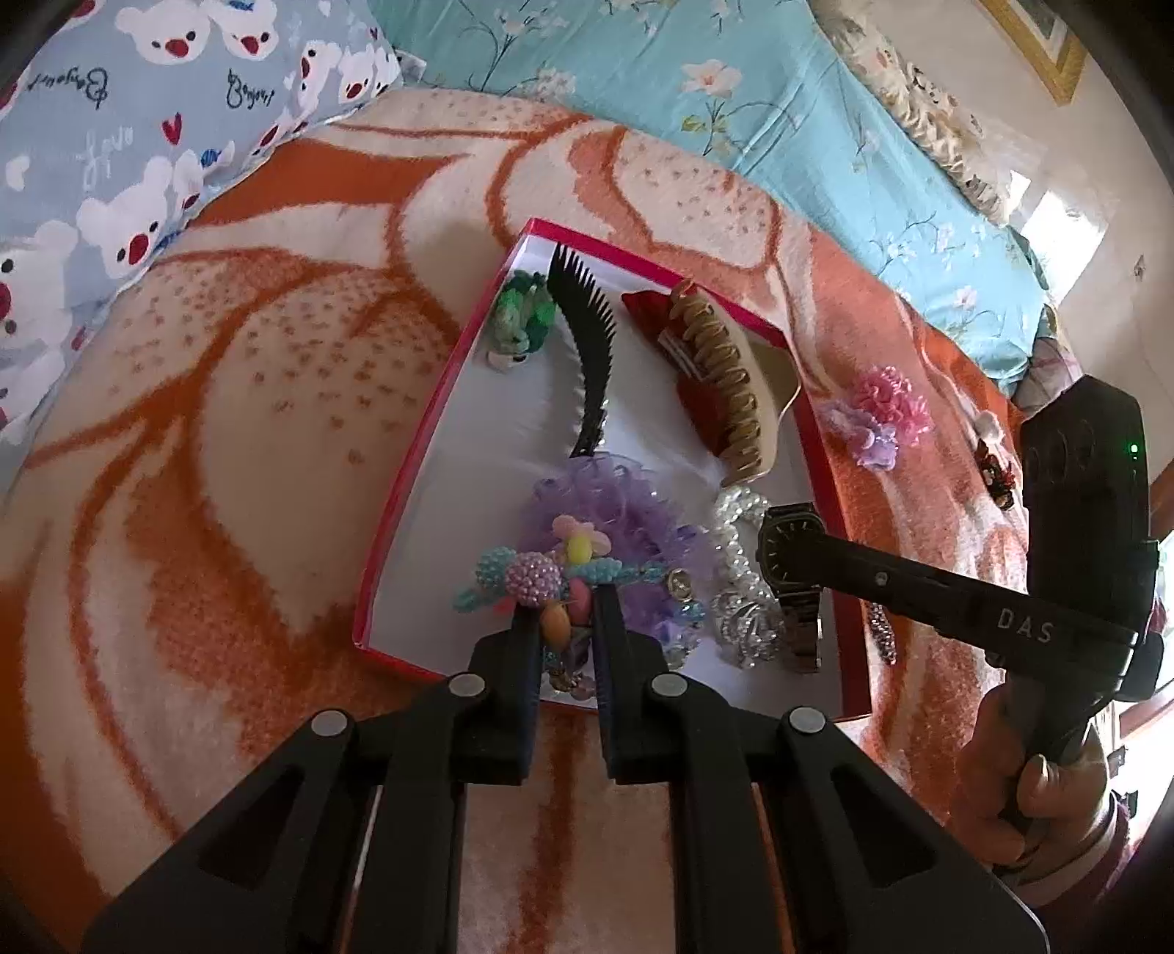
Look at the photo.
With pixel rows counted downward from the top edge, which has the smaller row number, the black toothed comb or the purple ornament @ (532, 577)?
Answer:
the black toothed comb
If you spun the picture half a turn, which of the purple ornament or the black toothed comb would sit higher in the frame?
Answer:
the purple ornament
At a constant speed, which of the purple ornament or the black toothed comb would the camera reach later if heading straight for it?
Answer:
the black toothed comb
